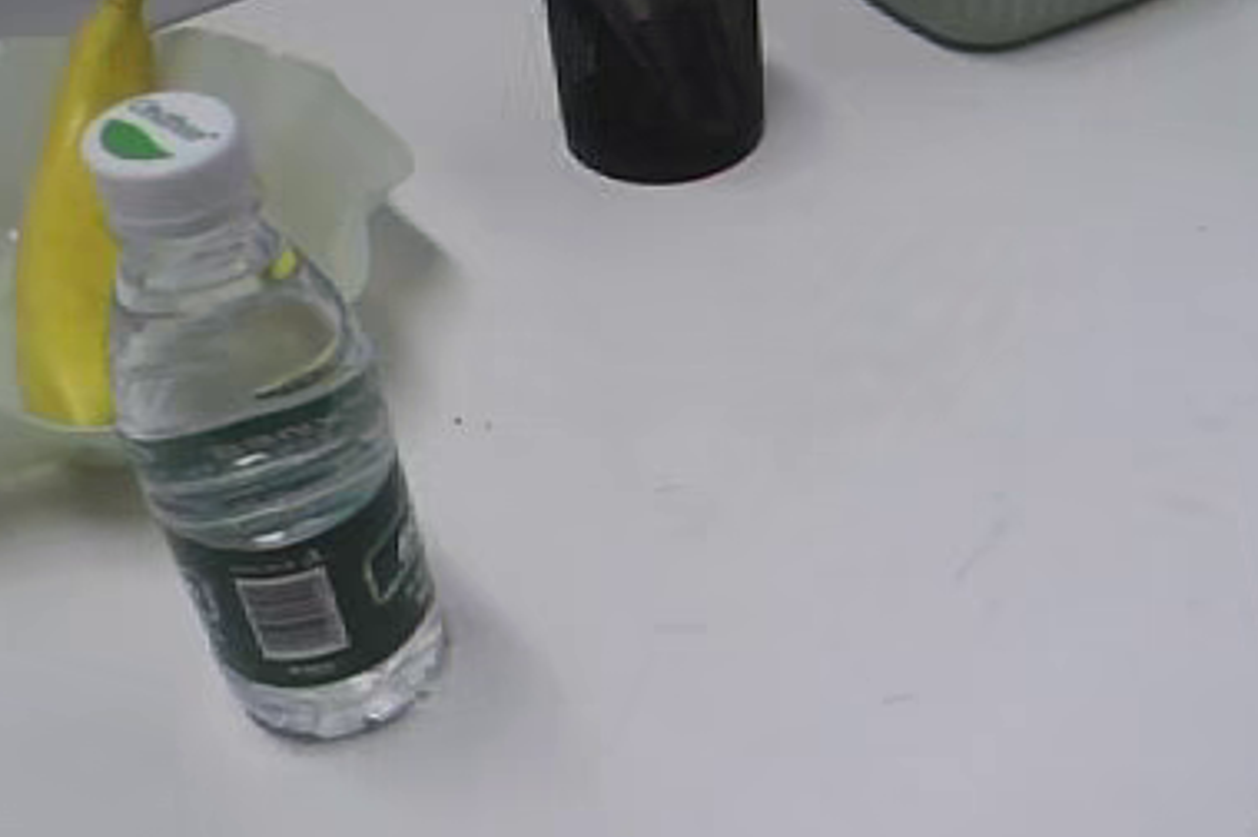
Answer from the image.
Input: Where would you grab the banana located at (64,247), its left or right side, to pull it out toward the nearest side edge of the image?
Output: left
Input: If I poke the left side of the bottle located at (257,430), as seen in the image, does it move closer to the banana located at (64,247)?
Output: no
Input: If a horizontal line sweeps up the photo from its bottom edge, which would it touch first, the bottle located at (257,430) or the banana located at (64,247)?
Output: the bottle
